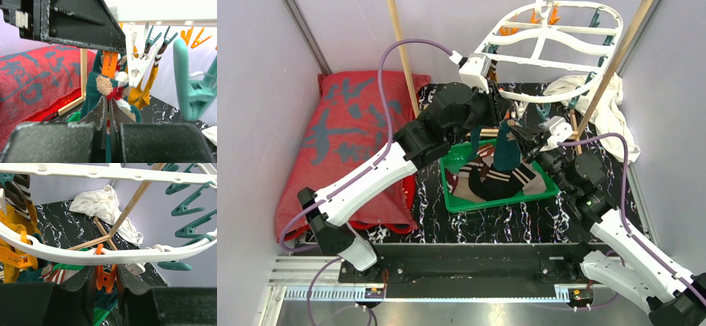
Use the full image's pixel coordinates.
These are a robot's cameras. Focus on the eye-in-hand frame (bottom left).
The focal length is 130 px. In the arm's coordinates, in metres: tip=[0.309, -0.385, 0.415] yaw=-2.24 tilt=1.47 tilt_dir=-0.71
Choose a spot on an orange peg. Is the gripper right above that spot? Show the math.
Orange peg: at (106, 280)
Going straight down, the gripper lands at: (63, 311)
Offset right in the image ≈ 0.000 m
Offset up in the image ≈ -0.019 m (measured in the arm's xy plane; from this camera angle, the point appears above the landing spot)
Image right, in the arm's axes = (cos(yaw), sin(yaw)) = (cos(-2.24), sin(-2.24)) = (-0.620, -0.784)
Image up, in the arm's axes = (-sin(yaw), cos(yaw)) = (0.784, -0.620)
Move = offset right * image right + offset up * image up = 0.000 * (-0.620, -0.784) + (-0.019) * (0.784, -0.620) = (-0.015, 0.012) m
New position = tip + move = (0.309, -0.385) + (-0.015, 0.012) = (0.294, -0.373) m
Distance to move = sqrt((-0.015)^2 + 0.012^2) = 0.019 m
Lined up (within 0.02 m)? 0.019 < 0.02, so yes
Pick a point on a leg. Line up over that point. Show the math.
Leg: at (132, 205)
Going straight down, the gripper lands at: (63, 311)
Offset right in the image ≈ 0.149 m
Offset up in the image ≈ 0.328 m
Image right, in the arm's axes = (cos(yaw), sin(yaw)) = (cos(-2.24), sin(-2.24)) = (-0.620, -0.784)
Image up, in the arm's axes = (-sin(yaw), cos(yaw)) = (0.784, -0.620)
Move = offset right * image right + offset up * image up = 0.149 * (-0.620, -0.784) + 0.328 * (0.784, -0.620) = (0.165, -0.320) m
New position = tip + move = (0.309, -0.385) + (0.165, -0.320) = (0.474, -0.705) m
Distance to move = sqrt(0.165^2 + (-0.320)^2) = 0.360 m
Lined up already (within 0.02 m)? 0.360 >= 0.02, so no
